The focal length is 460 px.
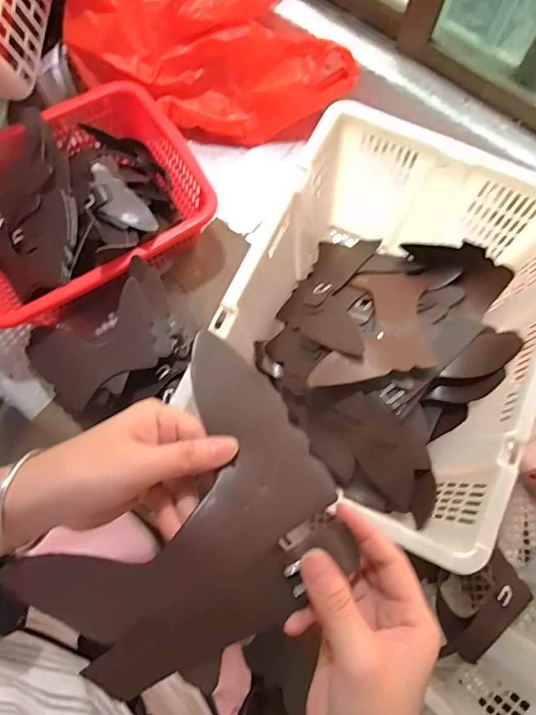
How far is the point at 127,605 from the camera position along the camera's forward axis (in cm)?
27.6

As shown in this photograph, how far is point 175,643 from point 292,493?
0.111 meters

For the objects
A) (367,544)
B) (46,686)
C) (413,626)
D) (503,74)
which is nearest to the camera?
(413,626)

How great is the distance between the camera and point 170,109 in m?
0.848

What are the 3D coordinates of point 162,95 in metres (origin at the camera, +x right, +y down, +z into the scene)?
(-0.185, -0.460, 0.837)

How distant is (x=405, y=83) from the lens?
2.640 ft

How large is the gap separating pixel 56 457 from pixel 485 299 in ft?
1.671

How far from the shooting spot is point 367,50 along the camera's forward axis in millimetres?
833

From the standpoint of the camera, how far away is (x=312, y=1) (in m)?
0.857

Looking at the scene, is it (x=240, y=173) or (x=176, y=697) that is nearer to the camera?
(x=176, y=697)

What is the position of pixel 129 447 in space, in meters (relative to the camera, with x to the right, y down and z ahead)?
(-0.080, 0.053, 0.271)

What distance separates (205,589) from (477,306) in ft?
1.546

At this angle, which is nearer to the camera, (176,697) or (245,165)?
(176,697)

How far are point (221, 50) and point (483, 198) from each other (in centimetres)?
56.2

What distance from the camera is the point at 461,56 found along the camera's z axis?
760mm

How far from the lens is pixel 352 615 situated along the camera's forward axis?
0.247 m

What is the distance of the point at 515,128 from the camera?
773 millimetres

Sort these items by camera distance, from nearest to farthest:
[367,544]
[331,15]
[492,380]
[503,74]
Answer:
[367,544] → [492,380] → [503,74] → [331,15]

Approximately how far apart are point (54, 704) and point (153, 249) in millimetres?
549

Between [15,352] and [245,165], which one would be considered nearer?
[15,352]

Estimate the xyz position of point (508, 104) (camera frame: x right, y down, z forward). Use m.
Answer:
(0.395, -0.411, 0.760)

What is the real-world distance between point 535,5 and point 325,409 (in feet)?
2.156

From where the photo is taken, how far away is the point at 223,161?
898 millimetres
